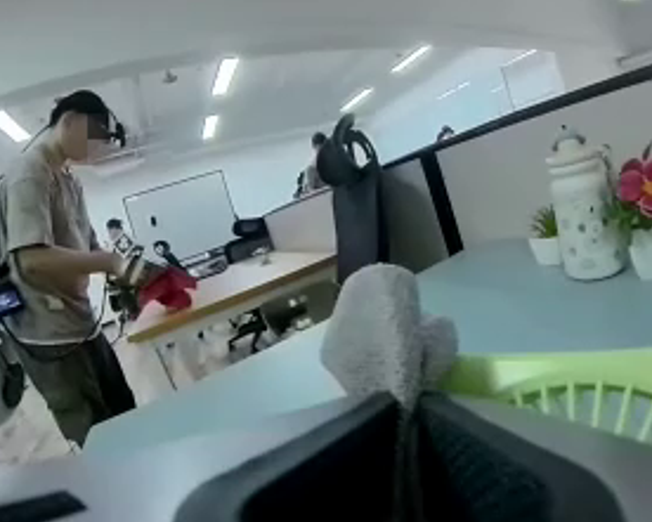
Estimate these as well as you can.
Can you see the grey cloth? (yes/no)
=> yes
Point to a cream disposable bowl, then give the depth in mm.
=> I don't see a cream disposable bowl.
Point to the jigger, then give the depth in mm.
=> This photo doesn't show any jigger.
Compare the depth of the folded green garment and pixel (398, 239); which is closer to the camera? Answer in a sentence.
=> This image doesn't seem to have a folded green garment in it.
